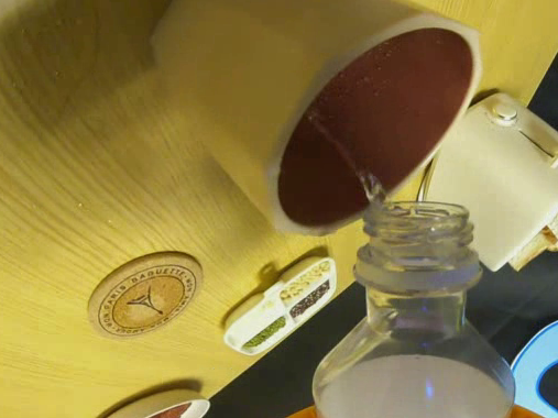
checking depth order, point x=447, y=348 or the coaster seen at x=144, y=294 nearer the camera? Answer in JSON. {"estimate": "point x=447, y=348"}
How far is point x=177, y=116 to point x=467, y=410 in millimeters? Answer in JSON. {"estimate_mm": 190}
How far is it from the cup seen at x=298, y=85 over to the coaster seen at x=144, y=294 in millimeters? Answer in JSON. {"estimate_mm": 221}
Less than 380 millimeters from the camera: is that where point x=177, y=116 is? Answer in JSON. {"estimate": true}
